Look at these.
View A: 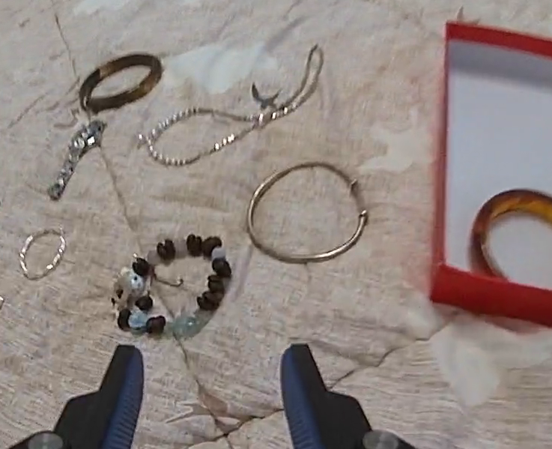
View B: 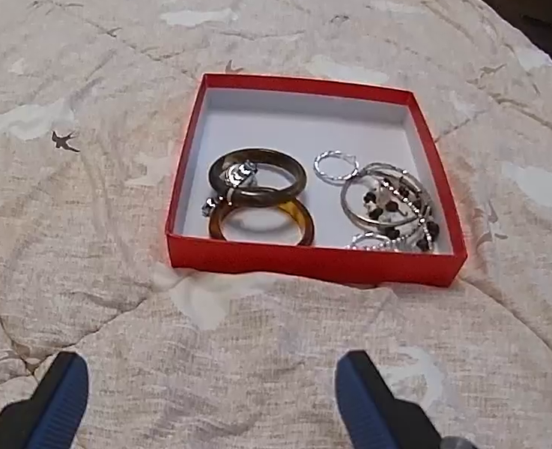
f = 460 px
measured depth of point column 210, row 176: 35.3 centimeters.
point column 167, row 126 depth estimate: 41.2 centimeters.
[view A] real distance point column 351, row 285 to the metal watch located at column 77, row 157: 22.0 centimeters.
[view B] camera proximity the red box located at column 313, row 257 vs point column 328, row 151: The red box located at column 313, row 257.
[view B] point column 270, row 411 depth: 23.3 centimeters.
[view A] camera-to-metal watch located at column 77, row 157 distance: 31.5 centimeters.
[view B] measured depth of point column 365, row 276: 30.0 centimeters.
